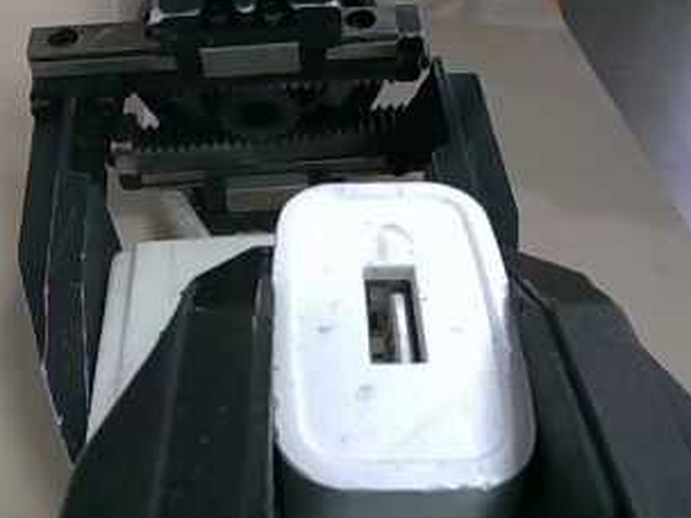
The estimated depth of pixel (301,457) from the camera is 7.6cm.
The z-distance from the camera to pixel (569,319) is 8.2cm.
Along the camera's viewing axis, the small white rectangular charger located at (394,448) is 7.7cm out.
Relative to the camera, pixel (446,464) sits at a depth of 7.6cm.
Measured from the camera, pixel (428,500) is 7.5cm away.
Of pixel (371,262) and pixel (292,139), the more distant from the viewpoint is pixel (292,139).
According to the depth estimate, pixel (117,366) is 13.2cm from the camera.
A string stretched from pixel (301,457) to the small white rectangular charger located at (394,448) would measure 0.8cm.
